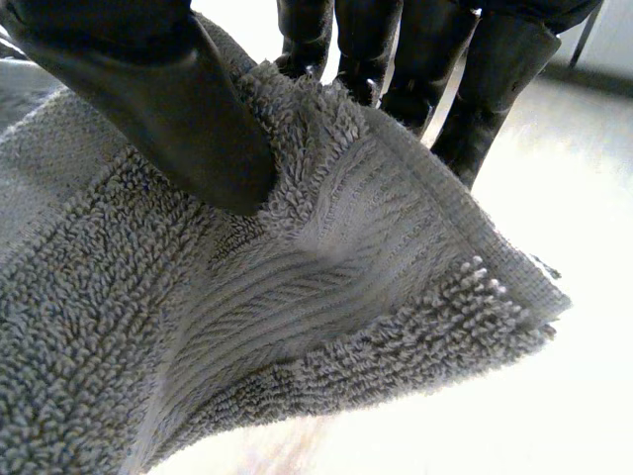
**Need to know the nearer one: point [590, 239] or point [446, 439].**
point [446, 439]

**camera to point [572, 453] distance pls
Answer in centimetres. Leave out the unit.**
54

**Distance from point [355, 455] to point [590, 239]? Answer in centimetres. Leave out the unit.**
59

